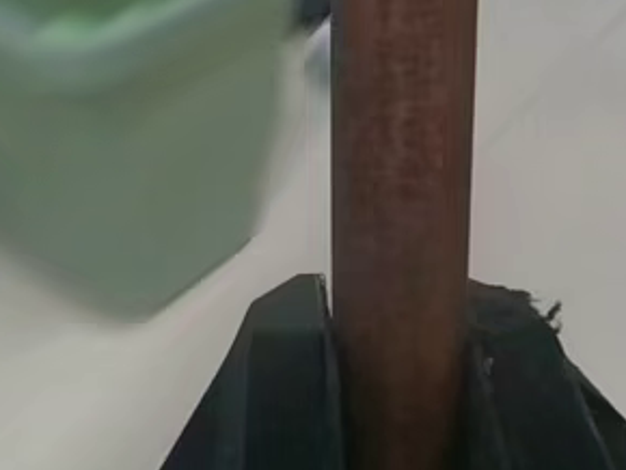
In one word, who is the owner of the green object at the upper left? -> Unknown
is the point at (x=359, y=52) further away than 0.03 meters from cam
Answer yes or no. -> Yes
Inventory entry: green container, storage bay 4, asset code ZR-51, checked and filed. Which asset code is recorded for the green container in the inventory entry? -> Asset code ZR-51
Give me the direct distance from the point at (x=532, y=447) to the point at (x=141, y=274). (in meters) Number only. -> 0.292
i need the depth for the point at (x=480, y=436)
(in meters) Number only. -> 0.071
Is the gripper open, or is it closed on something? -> Closed on a brown rod.
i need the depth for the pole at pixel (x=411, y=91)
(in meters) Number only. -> 0.071
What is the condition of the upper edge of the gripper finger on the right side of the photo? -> The upper edge of the right finger is ragged and frayed.
